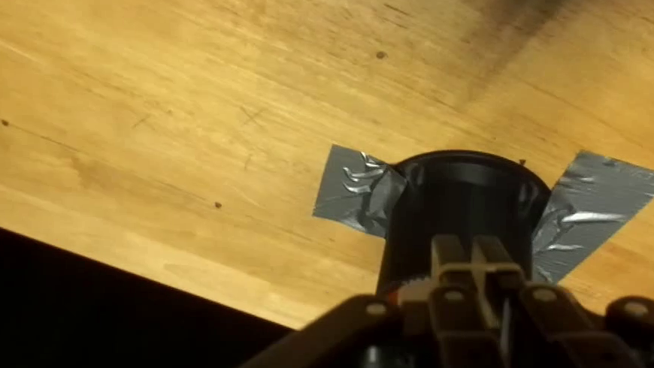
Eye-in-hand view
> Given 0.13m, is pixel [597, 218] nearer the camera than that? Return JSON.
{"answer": false}
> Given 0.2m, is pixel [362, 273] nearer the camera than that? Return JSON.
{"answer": false}
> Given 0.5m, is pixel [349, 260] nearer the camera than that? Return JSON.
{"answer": true}
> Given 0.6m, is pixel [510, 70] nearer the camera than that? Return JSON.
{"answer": true}
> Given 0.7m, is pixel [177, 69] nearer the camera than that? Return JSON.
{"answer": true}
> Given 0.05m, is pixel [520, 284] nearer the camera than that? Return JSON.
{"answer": false}
